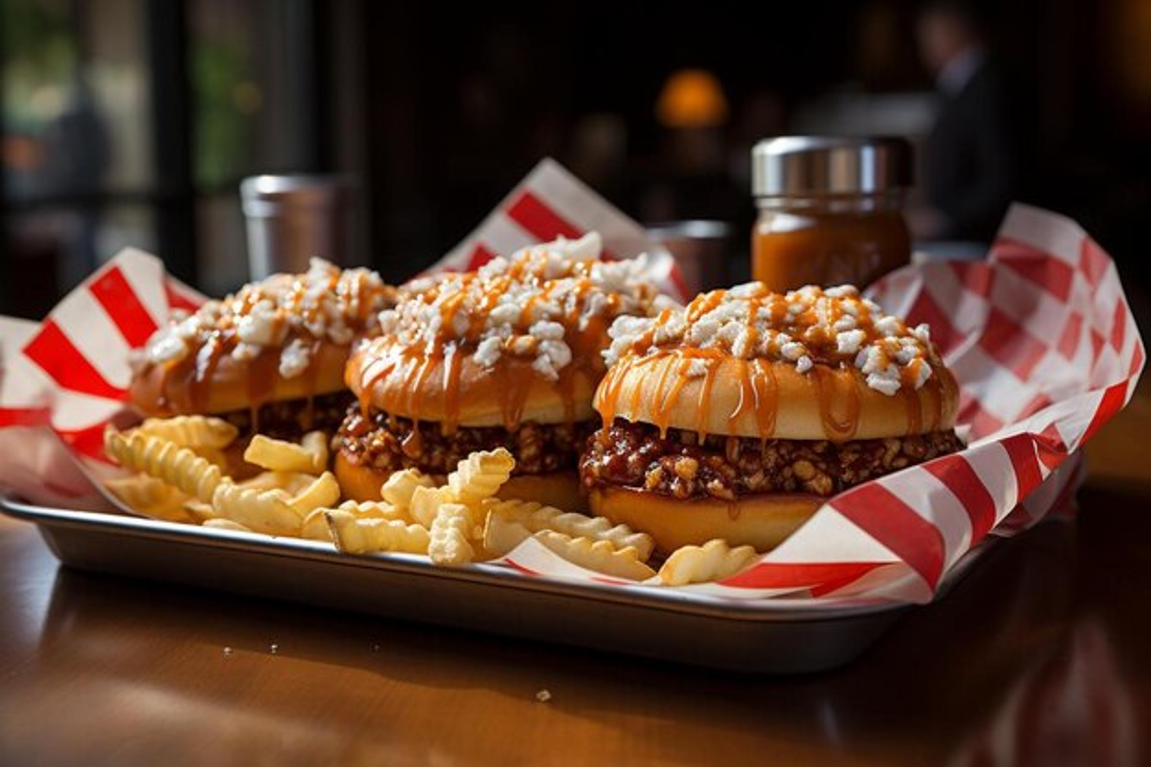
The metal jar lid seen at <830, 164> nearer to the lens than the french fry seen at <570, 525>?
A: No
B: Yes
A
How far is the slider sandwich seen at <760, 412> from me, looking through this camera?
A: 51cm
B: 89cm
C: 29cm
A
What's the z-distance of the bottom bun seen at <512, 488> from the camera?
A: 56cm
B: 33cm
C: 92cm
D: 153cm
A
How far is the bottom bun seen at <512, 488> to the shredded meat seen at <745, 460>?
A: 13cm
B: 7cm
B
